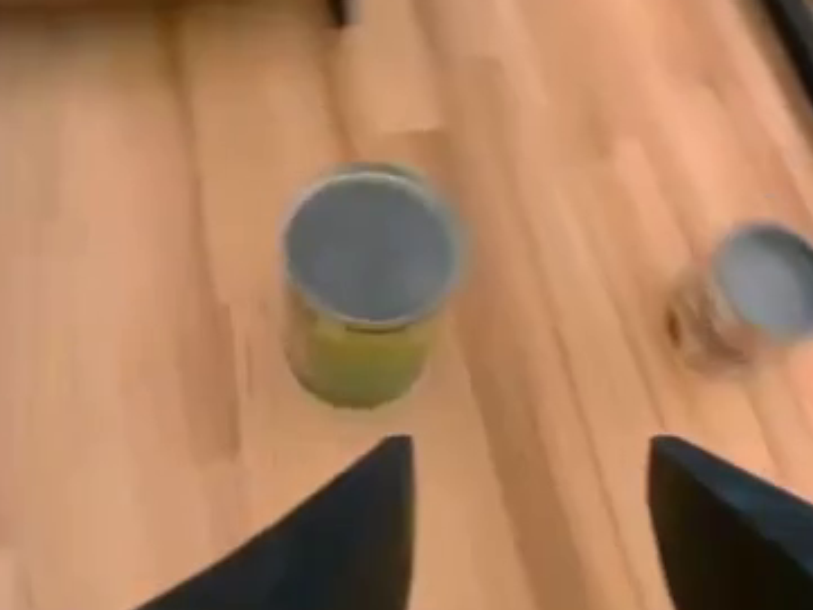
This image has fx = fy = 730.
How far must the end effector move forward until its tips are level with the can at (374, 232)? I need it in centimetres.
around 16.9cm

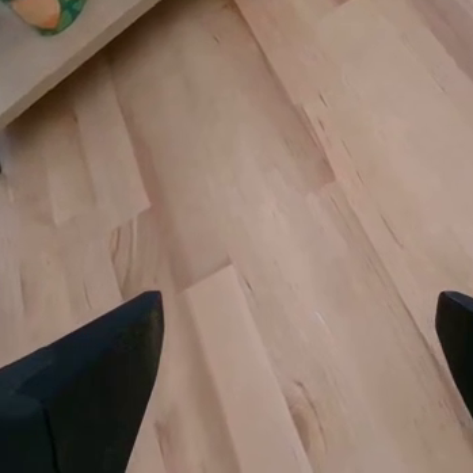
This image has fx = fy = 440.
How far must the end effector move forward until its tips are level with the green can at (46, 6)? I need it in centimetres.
around 33.9cm

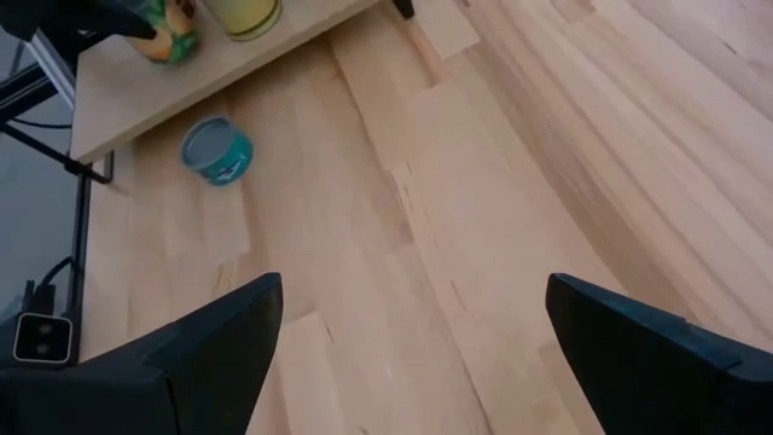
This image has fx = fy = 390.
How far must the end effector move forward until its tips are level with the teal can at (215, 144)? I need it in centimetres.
around 29.3cm

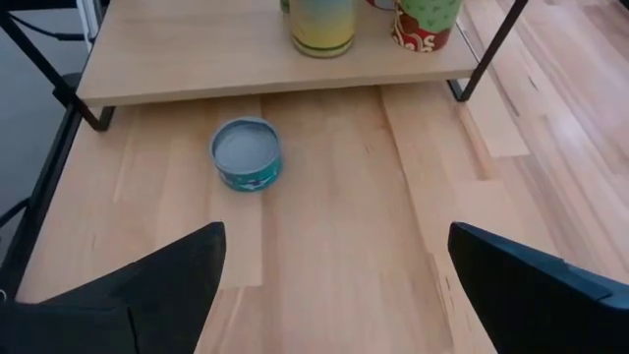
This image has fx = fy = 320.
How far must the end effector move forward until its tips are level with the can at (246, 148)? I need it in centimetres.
around 18.6cm

